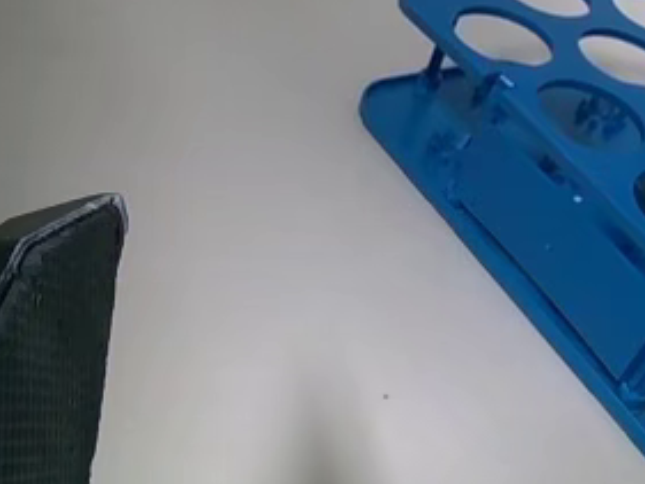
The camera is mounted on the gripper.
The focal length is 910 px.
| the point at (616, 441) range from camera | 204 mm. |
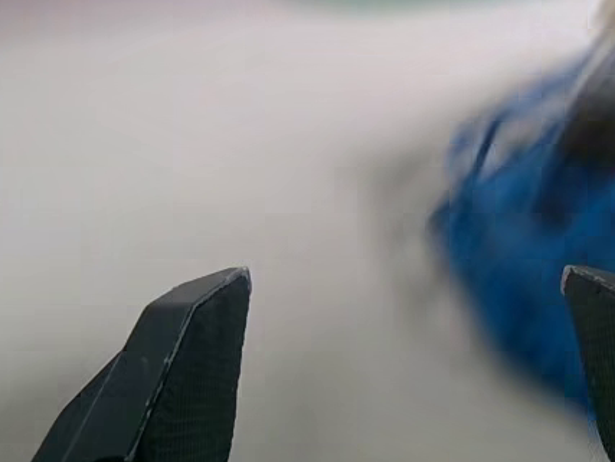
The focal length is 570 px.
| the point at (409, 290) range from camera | 230 mm. |
